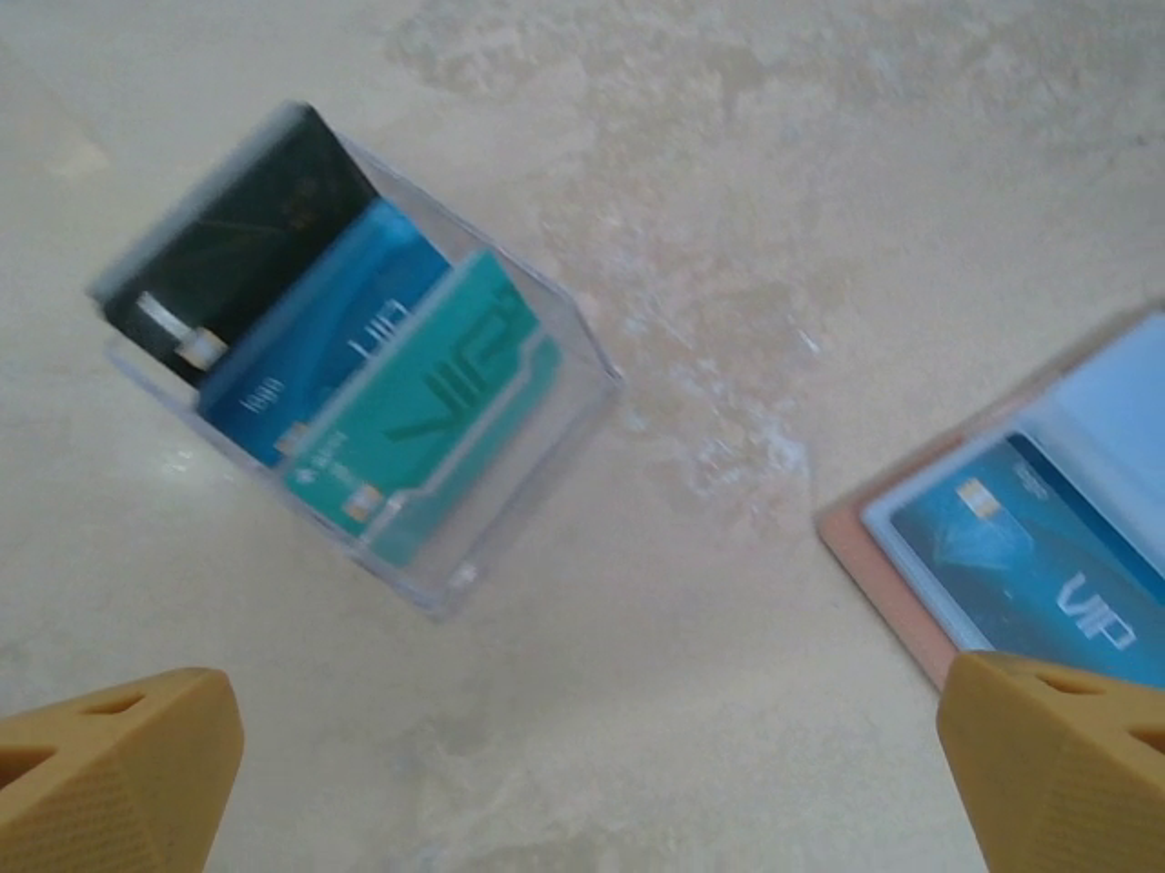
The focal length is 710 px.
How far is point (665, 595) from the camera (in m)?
0.23
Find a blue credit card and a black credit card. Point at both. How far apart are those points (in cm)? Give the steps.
Blue credit card: pixel (370, 280), depth: about 22.2 cm
Black credit card: pixel (241, 237), depth: about 21.7 cm
Gap in the image plane: about 4.1 cm
Depth gap = 22.2 - 21.7 = 0.5 cm
Total distance = sqrt(gap in the image plane^2 + depth gap^2) = sqrt(4.1^2 + 0.5^2) = 4.1 cm
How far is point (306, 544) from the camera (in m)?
0.25
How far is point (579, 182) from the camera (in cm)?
29.7
